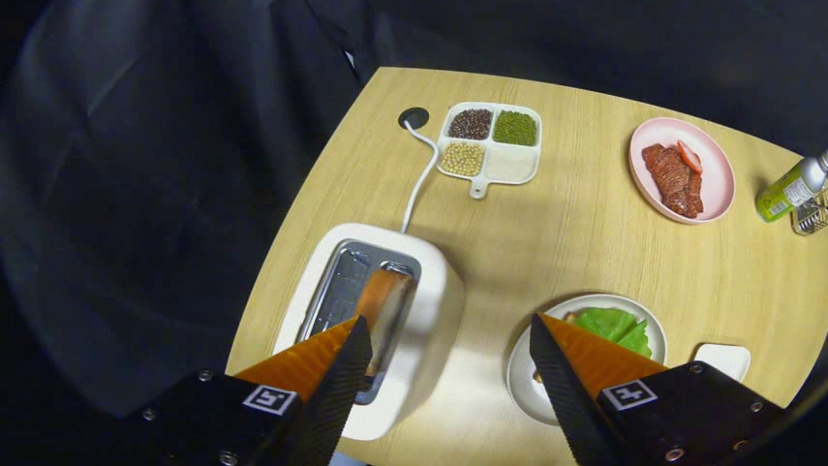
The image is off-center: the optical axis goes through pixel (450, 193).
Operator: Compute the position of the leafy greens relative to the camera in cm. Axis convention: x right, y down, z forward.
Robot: [20.6, 18.8, 31.4]
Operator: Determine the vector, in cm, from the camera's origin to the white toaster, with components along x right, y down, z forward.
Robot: [-1.4, 10.9, 22.8]
